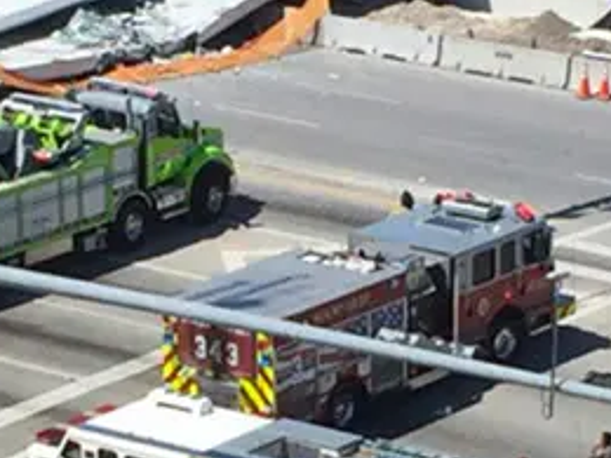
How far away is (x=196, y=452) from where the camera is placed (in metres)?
34.3

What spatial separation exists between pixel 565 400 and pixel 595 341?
192cm

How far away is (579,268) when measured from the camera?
48226 millimetres

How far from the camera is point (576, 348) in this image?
44.7 metres

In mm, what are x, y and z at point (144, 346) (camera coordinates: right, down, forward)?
(-2246, 1643, 44517)

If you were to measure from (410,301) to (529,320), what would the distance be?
275 cm

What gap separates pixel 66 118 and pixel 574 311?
8.50 m

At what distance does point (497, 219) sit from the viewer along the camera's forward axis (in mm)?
43926

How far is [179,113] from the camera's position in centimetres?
5371

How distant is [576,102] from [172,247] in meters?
11.5

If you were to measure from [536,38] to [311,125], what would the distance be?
27.5ft

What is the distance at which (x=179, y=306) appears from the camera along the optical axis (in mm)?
27743

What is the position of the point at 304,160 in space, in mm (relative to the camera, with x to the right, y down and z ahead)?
(-20, -1145, 53638)

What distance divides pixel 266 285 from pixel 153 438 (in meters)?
6.49

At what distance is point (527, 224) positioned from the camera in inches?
1723

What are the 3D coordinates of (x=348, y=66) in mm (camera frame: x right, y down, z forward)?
(815, -3045, 59983)

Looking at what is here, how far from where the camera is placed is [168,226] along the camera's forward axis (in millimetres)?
49872

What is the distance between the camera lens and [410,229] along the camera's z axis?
4356 centimetres
